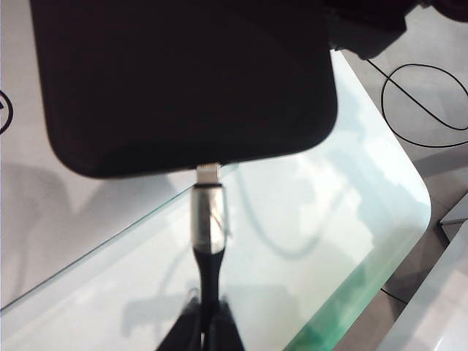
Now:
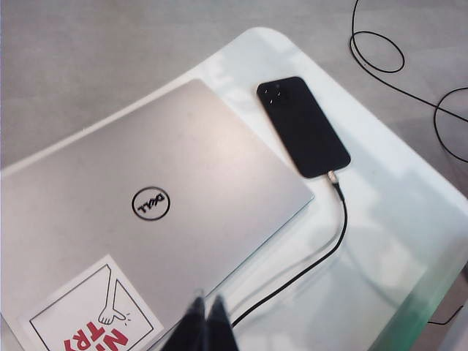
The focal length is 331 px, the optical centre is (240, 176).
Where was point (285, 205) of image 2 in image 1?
hidden
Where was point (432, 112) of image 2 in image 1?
[382, 82]
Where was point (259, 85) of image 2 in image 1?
out of view
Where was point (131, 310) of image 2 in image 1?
out of view
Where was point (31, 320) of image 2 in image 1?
out of view
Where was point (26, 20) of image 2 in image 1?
out of view
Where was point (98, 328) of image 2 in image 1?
out of view
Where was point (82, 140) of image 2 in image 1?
out of view
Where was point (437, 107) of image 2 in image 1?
[388, 77]
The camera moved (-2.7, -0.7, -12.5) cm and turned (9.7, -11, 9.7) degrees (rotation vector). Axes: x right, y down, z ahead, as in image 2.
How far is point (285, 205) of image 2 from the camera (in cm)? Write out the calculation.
In image 1: hidden, so can't triangulate
Depth ~ 39.7 cm
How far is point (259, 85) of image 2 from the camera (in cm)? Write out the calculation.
In image 1: out of view, so can't triangulate
Depth ~ 49.3 cm
